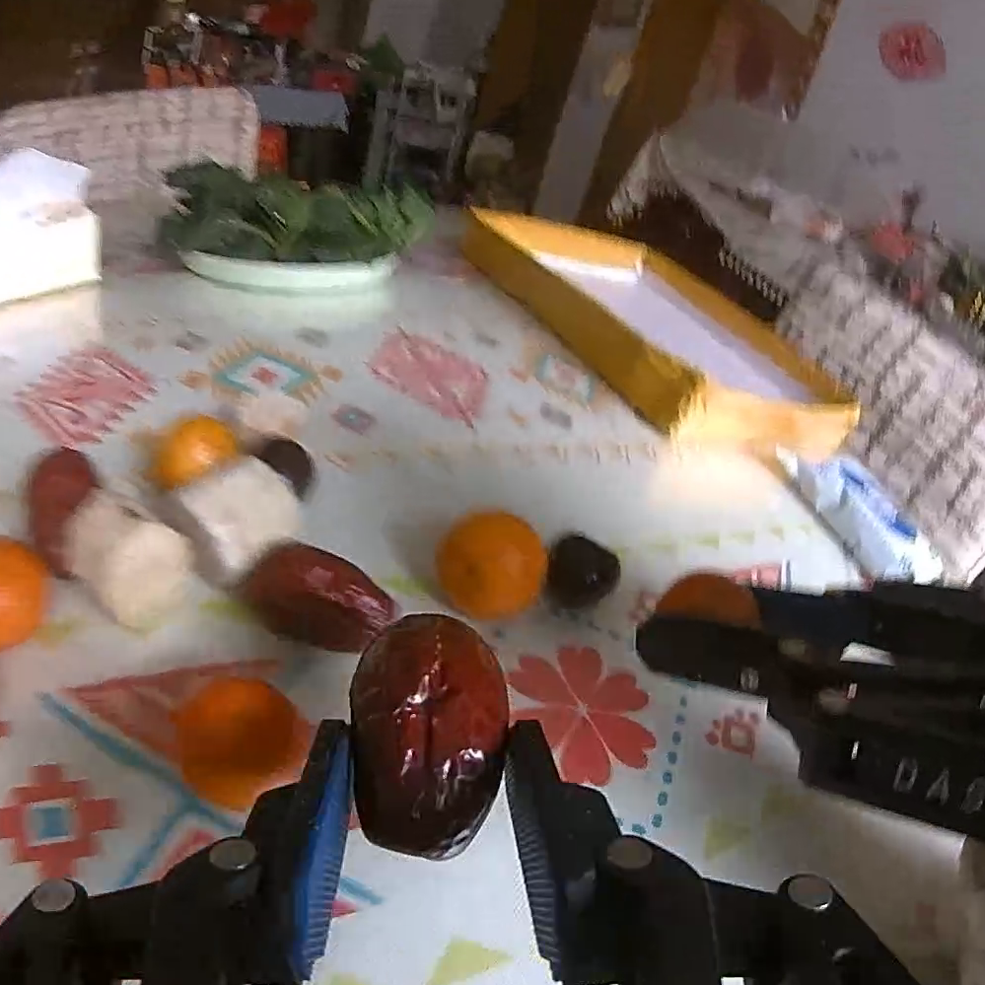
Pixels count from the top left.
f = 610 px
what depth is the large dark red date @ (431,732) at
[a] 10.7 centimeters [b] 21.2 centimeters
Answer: a
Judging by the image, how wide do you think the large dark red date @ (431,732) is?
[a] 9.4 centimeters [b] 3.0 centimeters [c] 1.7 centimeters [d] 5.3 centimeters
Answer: b
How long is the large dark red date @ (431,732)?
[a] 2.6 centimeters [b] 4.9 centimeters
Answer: b
